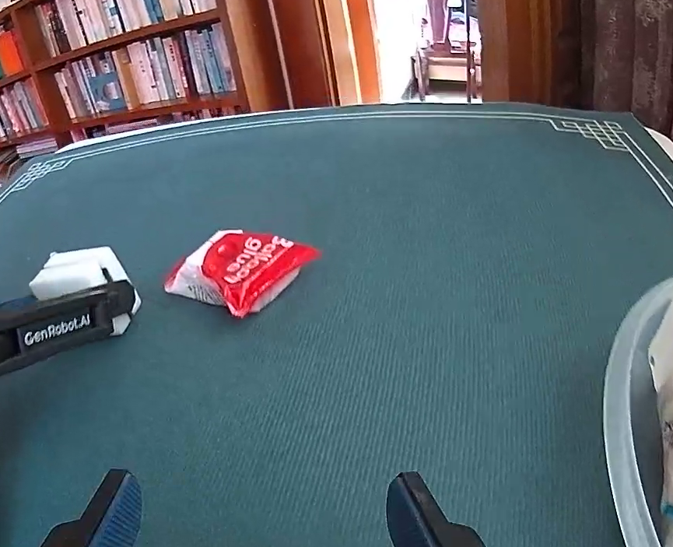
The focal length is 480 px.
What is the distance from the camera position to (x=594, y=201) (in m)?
0.319

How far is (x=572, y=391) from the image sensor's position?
19.6 centimetres

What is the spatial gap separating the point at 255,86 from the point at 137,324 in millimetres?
1116

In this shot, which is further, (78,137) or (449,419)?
(78,137)

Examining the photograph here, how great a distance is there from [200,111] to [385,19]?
5.455 ft

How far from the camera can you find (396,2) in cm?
260.1

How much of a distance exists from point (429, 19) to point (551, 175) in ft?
8.327

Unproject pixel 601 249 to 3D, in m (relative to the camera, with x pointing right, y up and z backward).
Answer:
(0.171, 0.022, -0.275)

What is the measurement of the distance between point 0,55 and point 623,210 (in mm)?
2038

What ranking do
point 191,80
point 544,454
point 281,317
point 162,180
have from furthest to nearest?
point 191,80, point 162,180, point 281,317, point 544,454

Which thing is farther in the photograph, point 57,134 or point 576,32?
point 57,134

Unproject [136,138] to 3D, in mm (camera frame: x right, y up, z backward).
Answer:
(-239, 176, -542)

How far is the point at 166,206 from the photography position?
1.241 feet

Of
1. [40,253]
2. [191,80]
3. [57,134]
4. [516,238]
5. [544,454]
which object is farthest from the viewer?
[57,134]

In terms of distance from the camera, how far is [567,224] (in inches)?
11.75

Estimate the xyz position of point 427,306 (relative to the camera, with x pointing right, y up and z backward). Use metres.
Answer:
(0.048, -0.016, -0.250)

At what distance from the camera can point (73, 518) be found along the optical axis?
165 mm

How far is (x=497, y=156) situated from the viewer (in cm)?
37.9

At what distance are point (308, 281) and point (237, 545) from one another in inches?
6.15

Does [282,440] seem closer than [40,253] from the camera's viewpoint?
Yes

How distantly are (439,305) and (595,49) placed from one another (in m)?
0.760

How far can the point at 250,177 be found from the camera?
0.396 m

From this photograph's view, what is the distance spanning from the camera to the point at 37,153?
152.7 centimetres
